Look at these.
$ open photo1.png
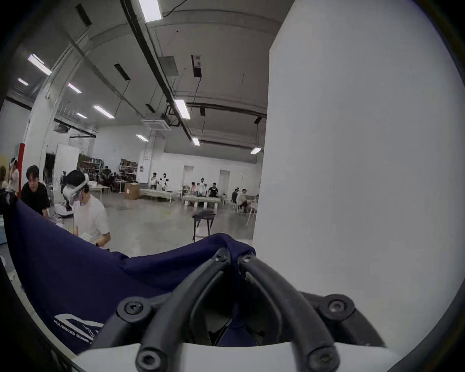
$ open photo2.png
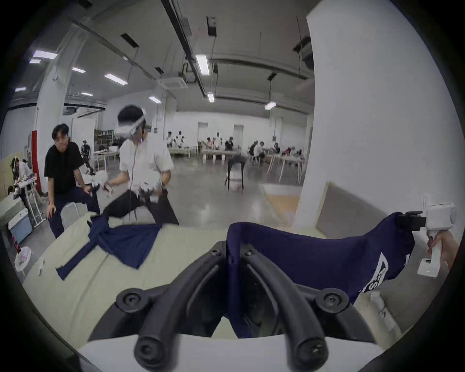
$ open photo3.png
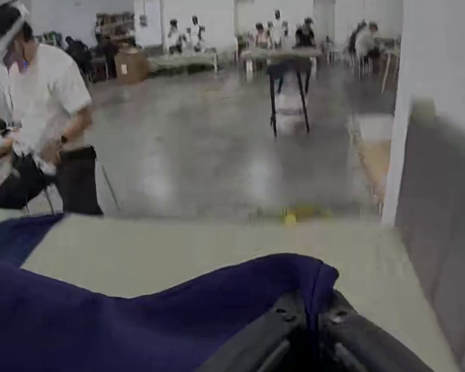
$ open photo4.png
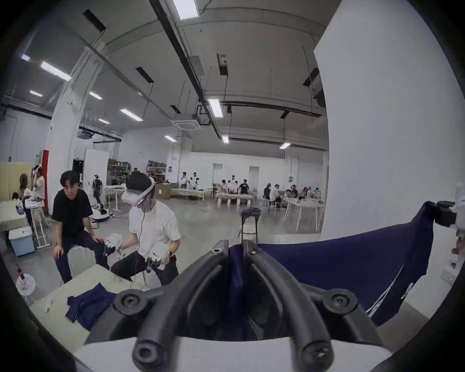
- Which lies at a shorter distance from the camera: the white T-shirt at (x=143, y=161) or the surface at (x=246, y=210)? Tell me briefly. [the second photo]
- The white T-shirt at (x=143, y=161) is the nearer one.
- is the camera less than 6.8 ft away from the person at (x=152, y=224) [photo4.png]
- yes
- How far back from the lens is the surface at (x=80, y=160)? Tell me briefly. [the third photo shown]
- It's about 4.2 ft away.
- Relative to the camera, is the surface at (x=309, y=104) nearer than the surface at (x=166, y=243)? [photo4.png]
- no
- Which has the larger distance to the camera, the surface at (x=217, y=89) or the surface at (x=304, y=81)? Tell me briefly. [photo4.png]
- That's the surface at (x=217, y=89).
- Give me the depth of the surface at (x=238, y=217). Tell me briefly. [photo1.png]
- The camera is 20.2 ft from the surface at (x=238, y=217).
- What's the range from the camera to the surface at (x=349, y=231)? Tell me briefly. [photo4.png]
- Its depth is about 2.6 ft.
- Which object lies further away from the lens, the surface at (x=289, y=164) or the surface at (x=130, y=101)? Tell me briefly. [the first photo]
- The surface at (x=130, y=101) is the more distant one.
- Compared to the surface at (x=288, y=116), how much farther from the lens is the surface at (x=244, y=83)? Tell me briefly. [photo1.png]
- Approximately 12.5 ft.
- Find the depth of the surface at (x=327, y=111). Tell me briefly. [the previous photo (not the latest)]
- 12.0 ft, roughly.
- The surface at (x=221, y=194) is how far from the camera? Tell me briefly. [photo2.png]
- Looks like 9.4 ft.
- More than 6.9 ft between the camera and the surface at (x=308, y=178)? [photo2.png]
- no
